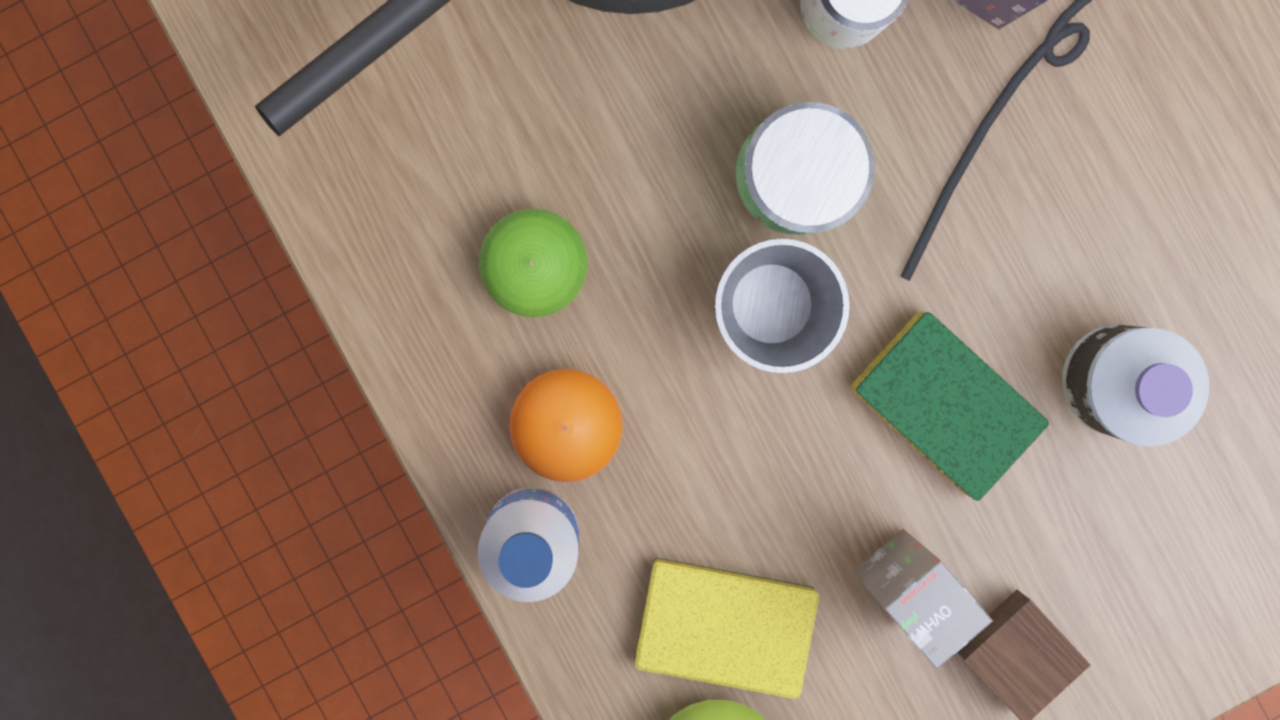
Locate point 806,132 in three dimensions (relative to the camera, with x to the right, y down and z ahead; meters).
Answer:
(0.094, -0.129, 1.536)

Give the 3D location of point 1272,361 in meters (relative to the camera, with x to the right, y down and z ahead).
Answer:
(0.386, 0.001, 1.655)

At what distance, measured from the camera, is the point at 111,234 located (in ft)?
7.781

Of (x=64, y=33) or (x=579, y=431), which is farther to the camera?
(x=64, y=33)

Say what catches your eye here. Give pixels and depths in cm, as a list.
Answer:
- bottle (529,544): 149.5 cm

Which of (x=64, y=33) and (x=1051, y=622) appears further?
(x=64, y=33)

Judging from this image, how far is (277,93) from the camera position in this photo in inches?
59.06

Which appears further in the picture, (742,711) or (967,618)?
(742,711)

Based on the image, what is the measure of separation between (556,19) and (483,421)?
0.812 feet

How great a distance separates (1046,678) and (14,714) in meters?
0.662

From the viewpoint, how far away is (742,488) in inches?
65.05

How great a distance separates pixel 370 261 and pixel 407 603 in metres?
0.792

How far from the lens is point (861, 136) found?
1.537m

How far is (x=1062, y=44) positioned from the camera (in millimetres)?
1646

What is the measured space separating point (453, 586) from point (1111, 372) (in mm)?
967

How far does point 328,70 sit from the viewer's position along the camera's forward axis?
59.17 inches

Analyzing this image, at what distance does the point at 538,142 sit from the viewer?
164.3cm

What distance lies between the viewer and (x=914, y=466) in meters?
1.653
